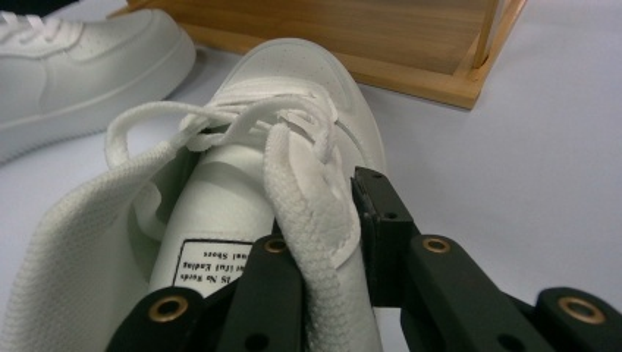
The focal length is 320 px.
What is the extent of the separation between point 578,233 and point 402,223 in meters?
0.139

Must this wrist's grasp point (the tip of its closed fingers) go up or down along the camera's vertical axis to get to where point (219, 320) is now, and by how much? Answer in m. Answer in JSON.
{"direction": "down", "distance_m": 0.023}

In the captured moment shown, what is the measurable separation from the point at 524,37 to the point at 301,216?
0.924 ft

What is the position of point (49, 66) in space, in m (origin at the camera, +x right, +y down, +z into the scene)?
(-0.193, -0.080, 0.234)

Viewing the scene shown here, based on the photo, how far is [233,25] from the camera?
350 millimetres

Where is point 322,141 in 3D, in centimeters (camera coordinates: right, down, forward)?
(0.4, -1.1, 10.3)

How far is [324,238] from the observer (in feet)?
0.244

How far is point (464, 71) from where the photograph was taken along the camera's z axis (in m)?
0.231

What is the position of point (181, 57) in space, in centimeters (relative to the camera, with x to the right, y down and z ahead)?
(-11.2, -10.2, 27.6)

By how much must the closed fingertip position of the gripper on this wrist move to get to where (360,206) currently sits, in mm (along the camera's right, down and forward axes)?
(5, 2, -22)

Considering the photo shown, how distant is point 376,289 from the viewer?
0.256ft

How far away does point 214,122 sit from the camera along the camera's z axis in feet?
0.428

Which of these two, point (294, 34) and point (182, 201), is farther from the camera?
point (294, 34)

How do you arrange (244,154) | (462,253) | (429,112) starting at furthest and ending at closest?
(429,112) > (244,154) > (462,253)

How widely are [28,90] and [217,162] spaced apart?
8.48 inches

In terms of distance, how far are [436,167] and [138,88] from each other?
0.785 feet

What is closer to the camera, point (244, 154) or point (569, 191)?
point (244, 154)

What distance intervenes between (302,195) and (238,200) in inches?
1.55

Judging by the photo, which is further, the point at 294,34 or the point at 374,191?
the point at 294,34

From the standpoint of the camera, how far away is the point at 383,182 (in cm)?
9.6

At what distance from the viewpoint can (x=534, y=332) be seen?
4.9 cm

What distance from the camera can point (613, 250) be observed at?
0.493 feet

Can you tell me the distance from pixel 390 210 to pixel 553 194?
0.477 feet

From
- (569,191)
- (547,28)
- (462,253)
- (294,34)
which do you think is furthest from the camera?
(294,34)

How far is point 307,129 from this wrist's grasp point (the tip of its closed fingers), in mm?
25

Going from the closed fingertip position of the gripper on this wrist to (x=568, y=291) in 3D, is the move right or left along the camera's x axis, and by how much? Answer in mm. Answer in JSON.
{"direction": "right", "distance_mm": 39}

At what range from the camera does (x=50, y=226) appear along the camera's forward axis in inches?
2.70
